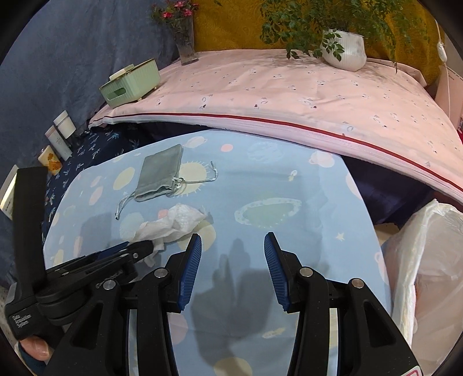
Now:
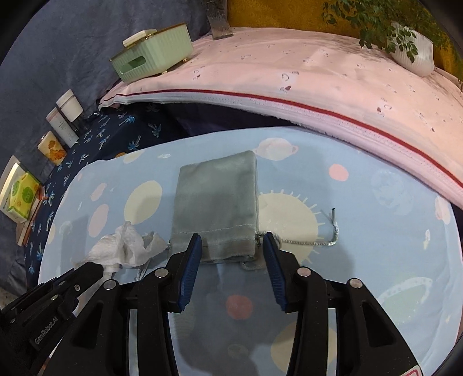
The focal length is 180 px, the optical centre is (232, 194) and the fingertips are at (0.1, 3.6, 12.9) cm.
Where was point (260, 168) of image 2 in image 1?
[184, 152]
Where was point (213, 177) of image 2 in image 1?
[160, 159]
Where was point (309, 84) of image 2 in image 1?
[216, 101]
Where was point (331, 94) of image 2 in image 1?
[226, 105]
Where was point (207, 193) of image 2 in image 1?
[156, 167]
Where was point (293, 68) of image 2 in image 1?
[216, 91]
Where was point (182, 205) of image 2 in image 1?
[143, 174]
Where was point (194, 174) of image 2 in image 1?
[151, 159]
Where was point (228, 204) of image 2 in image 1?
[164, 169]
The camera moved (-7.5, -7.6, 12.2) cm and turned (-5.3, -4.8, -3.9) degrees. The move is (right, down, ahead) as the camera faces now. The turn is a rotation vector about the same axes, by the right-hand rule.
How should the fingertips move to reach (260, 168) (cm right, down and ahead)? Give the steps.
In image 1: (184, 152)
Lens distortion: small
Corrected for the turn = (184, 152) rotated by (5.3, 4.8, 3.9) degrees = (202, 132)
Shift in x = 202 - 260 = -58 px
Pixels from centre = 202 - 232 = -30 px
Depth = (focal length * move right - pixels from centre * move ahead) / shift = (180 * (-7.5) - (-30) * 12.2) / (-58) = (-1350 - (-366)) / (-58) = -984 / (-58) = 17.0 cm
Right of the camera = (x - centre x) * depth / focal length = (260 - 232) * 17.0 / 180 = 2.6 cm
Down from the camera = (y - centre y) * depth / focal length = (168 - 194) * 17.0 / 180 = -2.5 cm
From the fingertips = (right, down, depth) - fingertips = (2.6, -2.5, 17.0) - (0.1, 3.6, 12.9) = (2.5, -6.1, 4.1) cm
Between the fingers? no
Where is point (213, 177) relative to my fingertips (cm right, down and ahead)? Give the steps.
In image 1: (160, 159)
Lens distortion: too large to triangulate
Depth: about 15.9 cm
Right of the camera = (x - centre x) * depth / focal length = (213 - 232) * 15.9 / 180 = -1.7 cm
Down from the camera = (y - centre y) * depth / focal length = (177 - 194) * 15.9 / 180 = -1.5 cm
From the fingertips = (right, down, depth) - fingertips = (-1.7, -1.5, 15.9) - (0.1, 3.6, 12.9) = (-1.8, -5.1, 3.0) cm
Between the fingers? no
